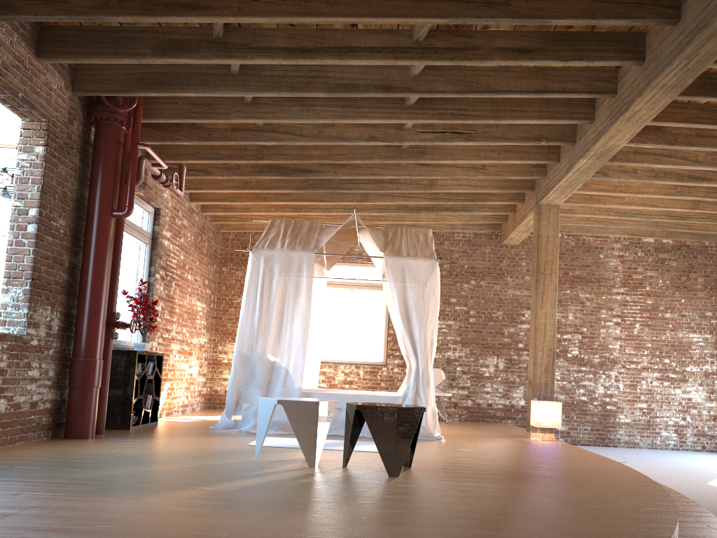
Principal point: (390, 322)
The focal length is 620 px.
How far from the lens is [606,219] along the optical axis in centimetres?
1035

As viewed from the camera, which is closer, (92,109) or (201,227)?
(92,109)

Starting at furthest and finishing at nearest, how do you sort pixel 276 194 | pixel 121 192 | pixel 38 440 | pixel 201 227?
pixel 201 227 > pixel 276 194 > pixel 121 192 > pixel 38 440

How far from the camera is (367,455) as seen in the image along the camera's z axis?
5419 mm

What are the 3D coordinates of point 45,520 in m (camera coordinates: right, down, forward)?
(-1.48, 0.85, 2.67)

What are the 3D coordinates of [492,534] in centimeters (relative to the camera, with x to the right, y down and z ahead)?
(48, 97, 283)

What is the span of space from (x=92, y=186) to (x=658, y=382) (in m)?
9.29

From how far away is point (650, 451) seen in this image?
10.3 metres

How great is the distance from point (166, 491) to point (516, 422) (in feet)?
26.4

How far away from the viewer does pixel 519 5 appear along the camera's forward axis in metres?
4.45

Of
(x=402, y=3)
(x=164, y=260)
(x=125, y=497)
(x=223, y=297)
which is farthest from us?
(x=223, y=297)

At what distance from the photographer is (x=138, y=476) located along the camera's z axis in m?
3.85

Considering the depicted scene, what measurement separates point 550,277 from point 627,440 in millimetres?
4101

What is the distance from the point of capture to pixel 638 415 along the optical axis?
10.7 metres

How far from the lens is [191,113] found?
20.1 ft

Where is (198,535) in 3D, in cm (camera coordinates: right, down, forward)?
(-78, 88, 255)

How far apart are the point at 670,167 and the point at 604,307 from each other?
3.80 meters

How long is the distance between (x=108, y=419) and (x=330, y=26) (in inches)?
177

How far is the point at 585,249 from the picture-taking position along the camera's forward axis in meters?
11.0

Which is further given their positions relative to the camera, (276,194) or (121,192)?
(276,194)

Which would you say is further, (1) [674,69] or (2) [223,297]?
(2) [223,297]

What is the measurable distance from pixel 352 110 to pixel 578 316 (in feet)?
20.6

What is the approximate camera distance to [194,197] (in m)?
9.04
